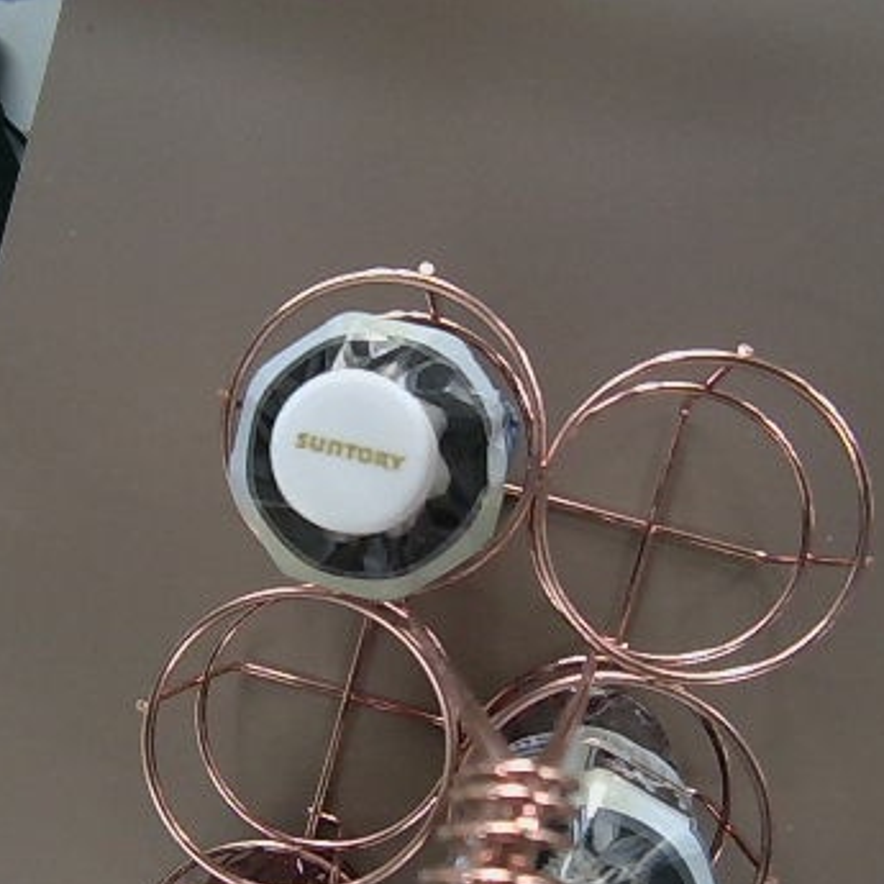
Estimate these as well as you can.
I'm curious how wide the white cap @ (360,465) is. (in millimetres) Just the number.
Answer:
32
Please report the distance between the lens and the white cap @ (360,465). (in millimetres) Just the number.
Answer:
225
